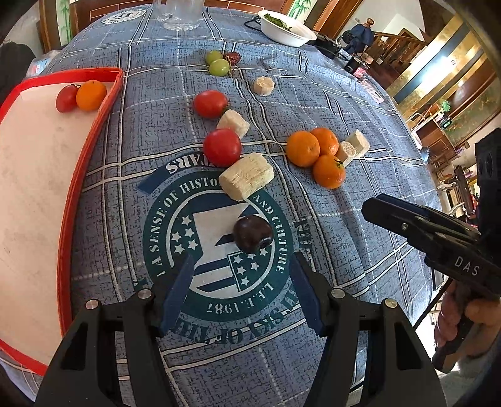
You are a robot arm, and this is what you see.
If a scanner bar swept this photo starting at its right side, which would it pass over later, the red tomato near [221, 144] or the orange near [303, 147]? The red tomato.
Which direction word would mislead someone about where the red tomato near [221, 144] is relative to the orange near [303, 147], right or left? Right.
